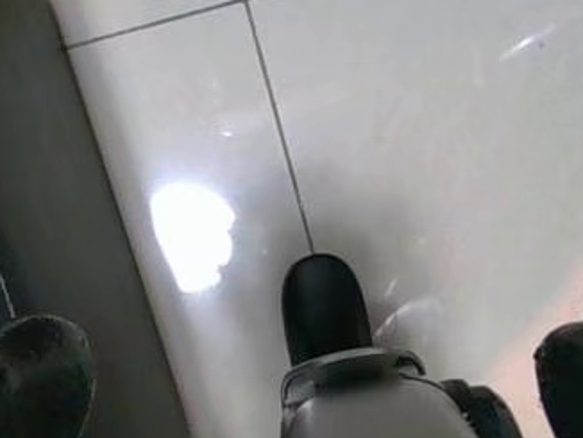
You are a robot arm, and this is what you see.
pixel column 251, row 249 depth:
63.4 cm
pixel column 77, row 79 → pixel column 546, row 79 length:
39.7 cm
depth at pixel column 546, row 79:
63.5 cm
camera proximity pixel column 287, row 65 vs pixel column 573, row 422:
pixel column 573, row 422
